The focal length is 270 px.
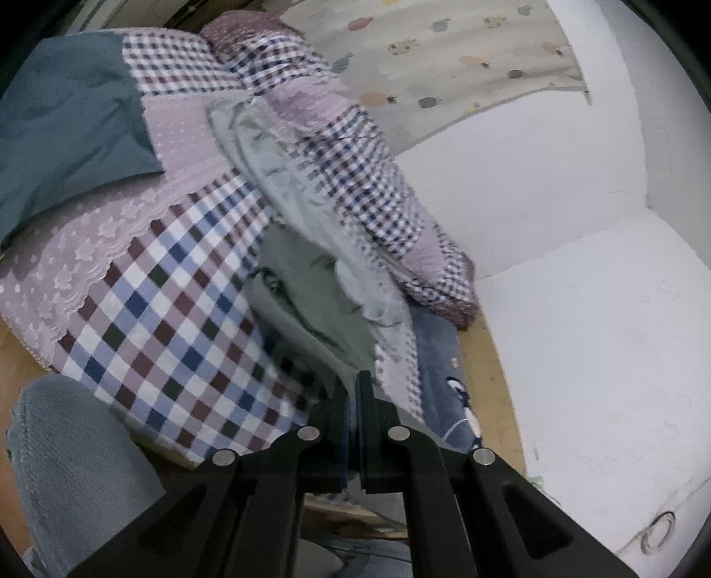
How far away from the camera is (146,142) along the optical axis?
0.262 meters

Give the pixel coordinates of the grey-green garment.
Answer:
(311,289)

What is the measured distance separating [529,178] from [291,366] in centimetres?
178.5

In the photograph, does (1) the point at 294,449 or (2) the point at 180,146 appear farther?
(2) the point at 180,146

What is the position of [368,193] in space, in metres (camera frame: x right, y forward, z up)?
(0.076, 1.047, 0.464)

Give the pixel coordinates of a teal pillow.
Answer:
[67,129]

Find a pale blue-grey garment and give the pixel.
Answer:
[284,186]

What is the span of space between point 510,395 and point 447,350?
0.440 m

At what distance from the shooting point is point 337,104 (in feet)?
2.712

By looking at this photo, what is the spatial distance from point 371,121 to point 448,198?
2.325ft

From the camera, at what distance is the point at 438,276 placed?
1337mm

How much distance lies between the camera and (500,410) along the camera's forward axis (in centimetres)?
118.3

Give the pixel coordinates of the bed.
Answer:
(169, 319)

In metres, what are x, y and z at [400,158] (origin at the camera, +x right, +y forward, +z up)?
(0.289, 1.364, 0.841)

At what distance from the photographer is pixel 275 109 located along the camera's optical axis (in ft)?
2.464

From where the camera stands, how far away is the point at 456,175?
1.401 m

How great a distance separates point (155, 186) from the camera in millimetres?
296

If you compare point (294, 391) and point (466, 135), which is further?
point (466, 135)

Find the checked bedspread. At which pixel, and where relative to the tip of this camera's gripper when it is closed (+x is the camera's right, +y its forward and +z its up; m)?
(146, 319), offset (-0.244, 0.135, 0.020)

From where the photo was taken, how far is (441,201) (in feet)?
5.003

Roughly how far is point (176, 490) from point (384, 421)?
0.226ft

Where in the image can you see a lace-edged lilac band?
(89, 249)
